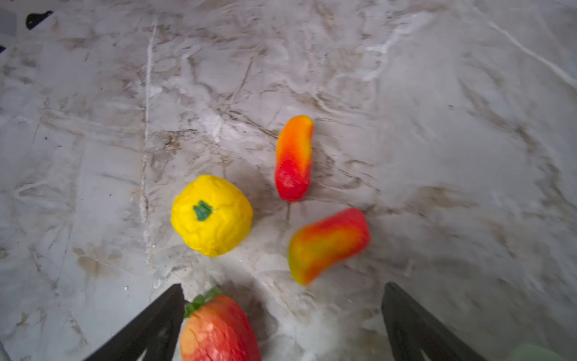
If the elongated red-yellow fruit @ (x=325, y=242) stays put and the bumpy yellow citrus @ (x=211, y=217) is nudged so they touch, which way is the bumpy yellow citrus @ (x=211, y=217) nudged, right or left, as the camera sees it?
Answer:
right
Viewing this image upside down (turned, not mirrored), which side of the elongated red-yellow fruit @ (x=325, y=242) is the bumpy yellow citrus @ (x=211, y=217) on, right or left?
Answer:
right
